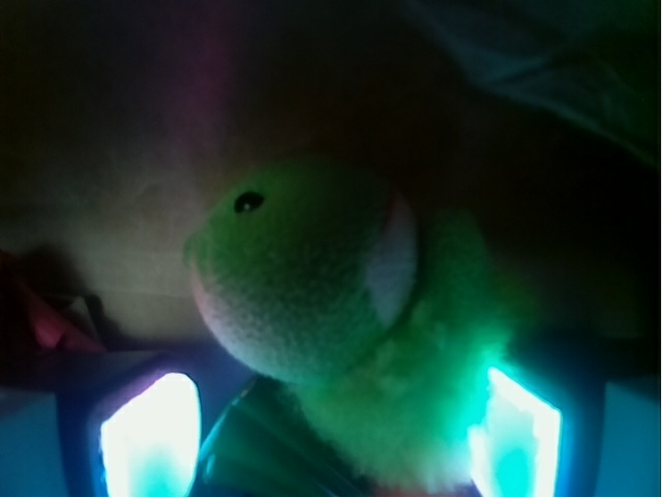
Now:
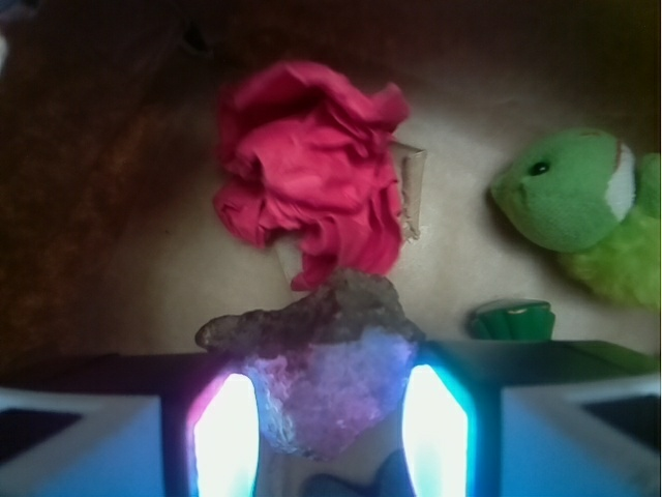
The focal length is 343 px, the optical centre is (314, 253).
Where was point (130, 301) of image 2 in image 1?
out of view
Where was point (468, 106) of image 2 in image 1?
[156, 204]
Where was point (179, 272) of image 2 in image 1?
out of view
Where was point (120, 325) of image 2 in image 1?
out of view
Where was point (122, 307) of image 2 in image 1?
out of view
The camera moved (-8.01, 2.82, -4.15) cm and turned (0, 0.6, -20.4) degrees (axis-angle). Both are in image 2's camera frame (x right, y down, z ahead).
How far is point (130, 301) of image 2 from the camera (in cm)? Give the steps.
In image 1: out of view, so can't triangulate
Depth ≈ 12.3 cm
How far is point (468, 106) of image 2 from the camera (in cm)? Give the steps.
In image 1: (156, 204)
Lens distortion: small
Without the rotation = (156, 204) rotated by (0, -0.6, 20.4) degrees = (179, 151)
Disparity in x = 179 - 468 = -289 px
Pixels from centre = 179 - 314 = -135 px
Depth = (focal length × move right - pixels from centre × move ahead) / disparity = (343 × (-8.01) - (-135) × (-4.15)) / (-289) = (-2747.43 - 560.25) / (-289) = -3307.68 / (-289) = 11.4 cm
